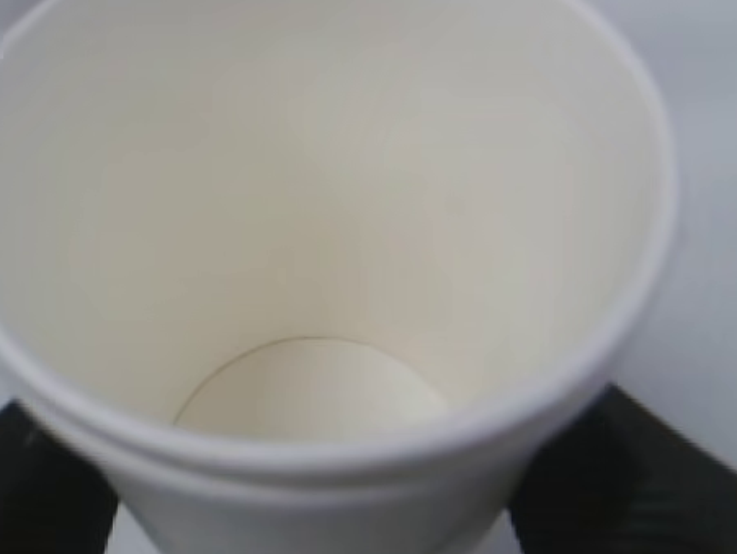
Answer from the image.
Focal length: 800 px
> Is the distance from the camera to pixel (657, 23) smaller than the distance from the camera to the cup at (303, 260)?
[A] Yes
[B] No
B
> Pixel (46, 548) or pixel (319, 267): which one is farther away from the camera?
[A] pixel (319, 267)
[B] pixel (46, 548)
A
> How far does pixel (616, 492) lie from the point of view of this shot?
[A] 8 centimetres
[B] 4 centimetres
A
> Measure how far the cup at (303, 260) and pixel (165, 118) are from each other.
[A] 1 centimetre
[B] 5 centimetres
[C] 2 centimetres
B
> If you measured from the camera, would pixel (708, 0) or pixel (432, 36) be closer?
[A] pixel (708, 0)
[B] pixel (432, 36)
B
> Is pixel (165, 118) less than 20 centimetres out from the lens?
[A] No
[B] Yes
B
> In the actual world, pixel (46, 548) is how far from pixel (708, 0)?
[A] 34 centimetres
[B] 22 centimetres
A
